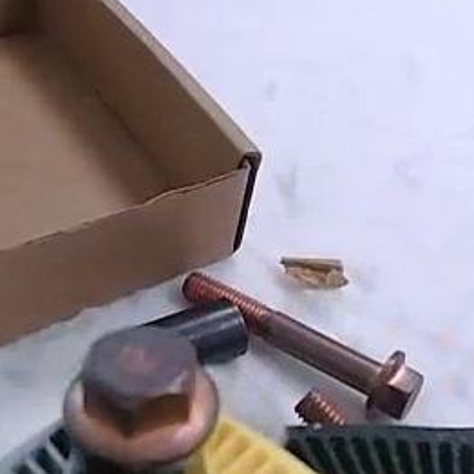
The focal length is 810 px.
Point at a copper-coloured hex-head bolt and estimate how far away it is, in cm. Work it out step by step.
Location: (140, 411)
Opposite edges: (80, 376), (216, 421)
Size in the image = sqrt((216 - 80)^2 + (421 - 376)^2) = 143 px
Physical size: about 2.0 cm
Depth = focal length * physical size / size in the image = 810 * 2.0 / 143 = 11.3 cm
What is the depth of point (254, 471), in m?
0.109
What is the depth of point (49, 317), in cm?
27.2
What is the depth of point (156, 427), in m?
0.112
